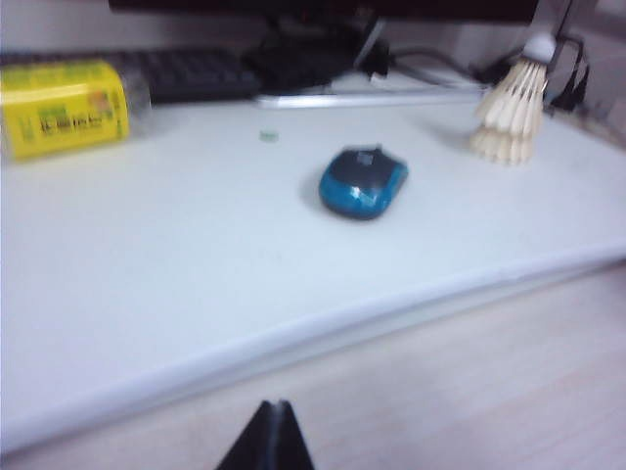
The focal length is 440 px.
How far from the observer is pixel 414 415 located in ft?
0.863

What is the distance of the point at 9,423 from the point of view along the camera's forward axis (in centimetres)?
17.6

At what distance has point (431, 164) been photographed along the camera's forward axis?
41.9 cm

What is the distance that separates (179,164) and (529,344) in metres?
0.301

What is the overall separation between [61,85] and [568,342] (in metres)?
0.412

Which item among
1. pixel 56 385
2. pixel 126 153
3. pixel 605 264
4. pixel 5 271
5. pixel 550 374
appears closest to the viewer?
pixel 56 385

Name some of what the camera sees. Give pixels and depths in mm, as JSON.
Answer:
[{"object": "keyboard", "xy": [190, 73], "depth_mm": 457}]

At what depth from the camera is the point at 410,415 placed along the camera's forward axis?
0.862 feet

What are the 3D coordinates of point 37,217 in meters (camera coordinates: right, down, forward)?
(-0.178, -0.012, 0.281)

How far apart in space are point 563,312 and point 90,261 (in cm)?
34.2

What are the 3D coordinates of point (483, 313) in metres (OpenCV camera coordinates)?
(0.125, 0.060, 0.343)

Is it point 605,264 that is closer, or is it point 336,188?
point 336,188

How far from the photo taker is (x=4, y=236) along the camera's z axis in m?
0.263

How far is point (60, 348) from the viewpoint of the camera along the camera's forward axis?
20.6 centimetres

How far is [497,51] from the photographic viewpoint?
2.561 ft

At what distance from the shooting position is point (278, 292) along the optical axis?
25.3 cm

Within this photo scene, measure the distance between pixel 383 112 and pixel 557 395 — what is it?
348mm

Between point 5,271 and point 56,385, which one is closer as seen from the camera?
point 56,385
